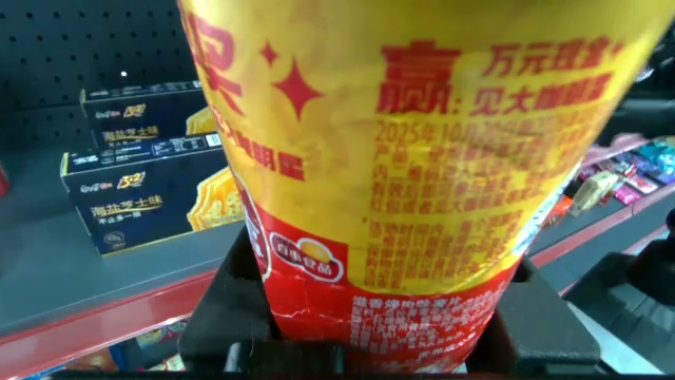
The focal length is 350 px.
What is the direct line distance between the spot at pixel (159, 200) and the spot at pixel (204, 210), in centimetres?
4.7 cm.

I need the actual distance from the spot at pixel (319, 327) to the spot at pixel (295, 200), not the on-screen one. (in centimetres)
3.2 cm.

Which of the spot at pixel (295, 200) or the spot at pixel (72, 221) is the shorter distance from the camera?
The spot at pixel (295, 200).

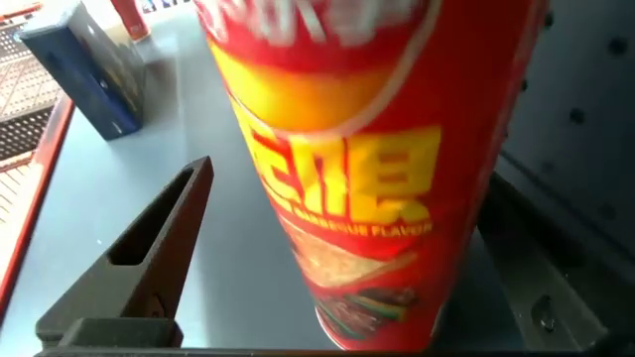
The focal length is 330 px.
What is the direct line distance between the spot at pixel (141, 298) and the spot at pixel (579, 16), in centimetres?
14.4 cm.

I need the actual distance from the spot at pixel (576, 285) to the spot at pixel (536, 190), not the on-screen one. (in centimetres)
8.0 cm.

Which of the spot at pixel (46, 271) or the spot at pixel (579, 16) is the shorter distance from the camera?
The spot at pixel (579, 16).

